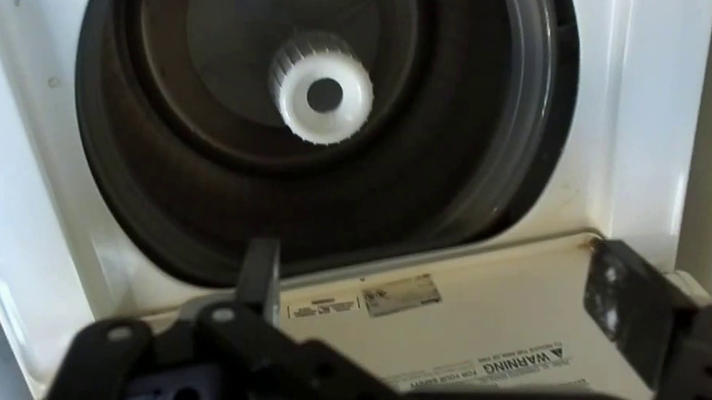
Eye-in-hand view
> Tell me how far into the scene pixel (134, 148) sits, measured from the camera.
roughly 534 mm
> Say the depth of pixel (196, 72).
roughly 547 mm
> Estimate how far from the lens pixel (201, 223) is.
roughly 597 mm
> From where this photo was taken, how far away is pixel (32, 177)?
roughly 473 mm
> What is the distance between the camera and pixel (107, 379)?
roughly 92 mm
